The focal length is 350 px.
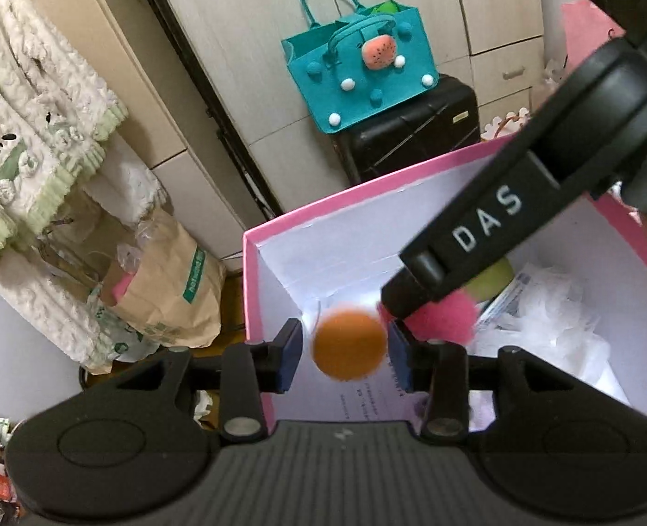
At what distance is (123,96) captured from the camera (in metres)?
0.756

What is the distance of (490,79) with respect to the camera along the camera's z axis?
89.9 centimetres

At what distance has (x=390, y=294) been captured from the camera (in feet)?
0.462

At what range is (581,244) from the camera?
0.577ft

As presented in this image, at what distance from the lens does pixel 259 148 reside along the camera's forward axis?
2.873 ft

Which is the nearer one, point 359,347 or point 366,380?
point 359,347

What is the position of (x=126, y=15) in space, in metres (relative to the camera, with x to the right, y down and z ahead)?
(-0.555, -0.661, 0.645)

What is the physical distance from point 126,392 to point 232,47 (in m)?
0.817

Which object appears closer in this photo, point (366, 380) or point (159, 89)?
point (366, 380)

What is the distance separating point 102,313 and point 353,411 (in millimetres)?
924

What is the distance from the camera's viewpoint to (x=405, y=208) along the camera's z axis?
218 mm

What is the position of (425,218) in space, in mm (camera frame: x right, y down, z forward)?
(70, -30, 228)

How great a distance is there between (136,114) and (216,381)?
0.980 m

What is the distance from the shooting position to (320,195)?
1044mm

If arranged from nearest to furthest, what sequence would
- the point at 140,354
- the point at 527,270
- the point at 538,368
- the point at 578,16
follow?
the point at 538,368
the point at 527,270
the point at 578,16
the point at 140,354

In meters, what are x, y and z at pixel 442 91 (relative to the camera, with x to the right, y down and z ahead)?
(0.273, -0.394, 0.696)

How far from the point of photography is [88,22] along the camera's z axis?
566 millimetres

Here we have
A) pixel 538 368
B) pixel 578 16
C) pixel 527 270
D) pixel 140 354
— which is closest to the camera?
pixel 538 368

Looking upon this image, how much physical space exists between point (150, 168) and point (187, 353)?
1033 mm

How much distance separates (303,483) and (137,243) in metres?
0.966

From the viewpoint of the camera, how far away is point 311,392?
0.215 meters

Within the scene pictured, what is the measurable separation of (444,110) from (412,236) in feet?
1.962

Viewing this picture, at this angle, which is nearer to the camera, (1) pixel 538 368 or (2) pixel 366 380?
(1) pixel 538 368
